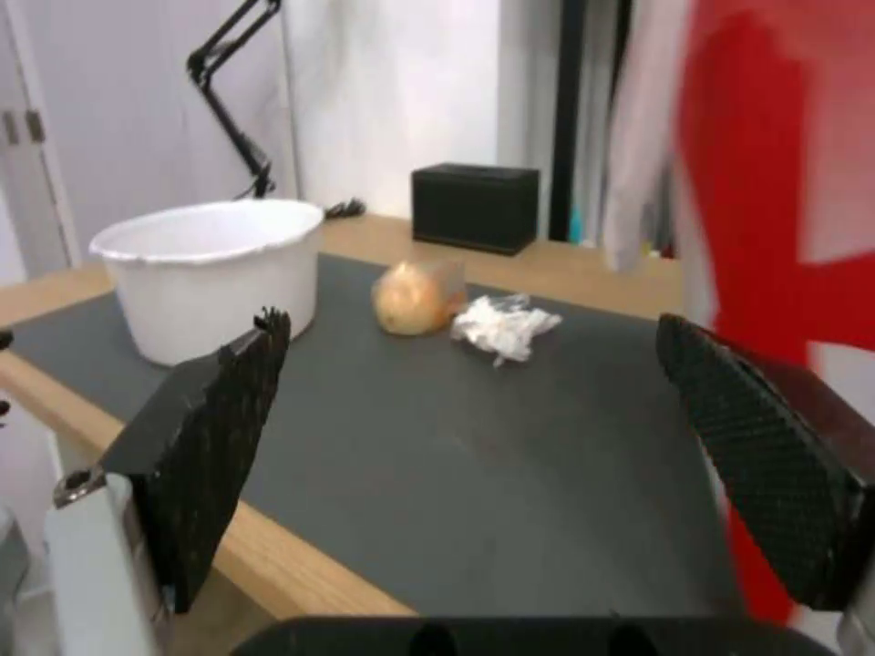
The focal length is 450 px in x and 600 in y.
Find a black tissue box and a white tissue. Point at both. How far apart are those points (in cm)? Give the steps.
Black tissue box: at (481, 208), depth ≈ 73.1 cm
White tissue: at (499, 326), depth ≈ 44.3 cm
Gap in the image plane ≈ 14.9 cm
Depth gap = 73.1 - 44.3 = 28.8 cm
Straight-line distance = √(gap in the image plane² + depth gap²) = √(14.9² + 28.8²) = 32.4 cm
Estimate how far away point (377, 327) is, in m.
0.521
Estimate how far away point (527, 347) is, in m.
0.443
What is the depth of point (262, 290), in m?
0.421
